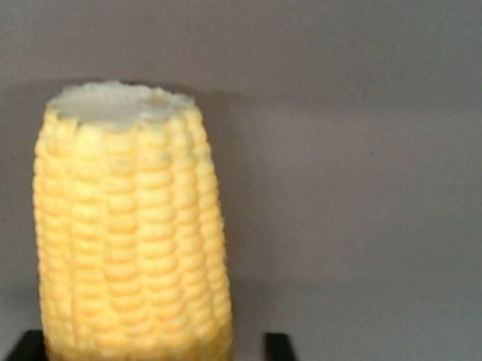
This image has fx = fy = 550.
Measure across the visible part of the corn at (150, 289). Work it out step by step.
Physical size ≈ 4.3 cm
Edge pixels: (41, 297), (228, 284)
Apparent size = √((228 − 41)² + (297 − 284)²) = 187 px
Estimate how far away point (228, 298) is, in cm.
13.1
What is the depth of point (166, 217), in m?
0.112
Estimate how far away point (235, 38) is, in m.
0.131
